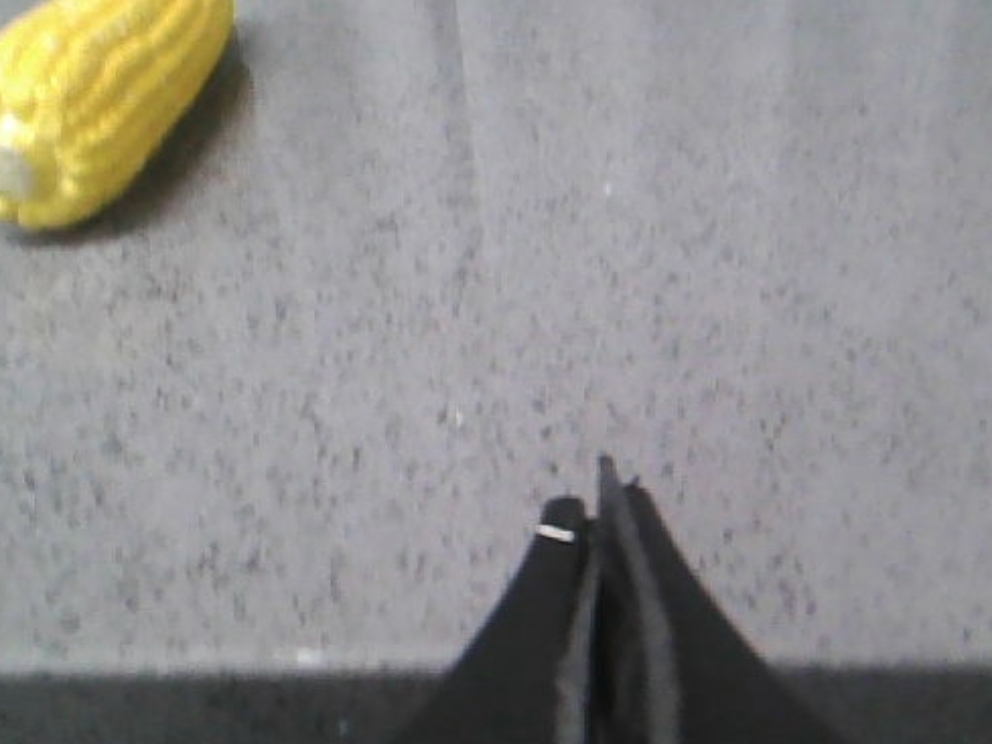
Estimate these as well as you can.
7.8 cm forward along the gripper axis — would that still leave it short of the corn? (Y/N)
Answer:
Y
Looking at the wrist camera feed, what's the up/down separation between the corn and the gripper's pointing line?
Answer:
2.3 cm up
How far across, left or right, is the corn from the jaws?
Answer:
14.4 cm to the left
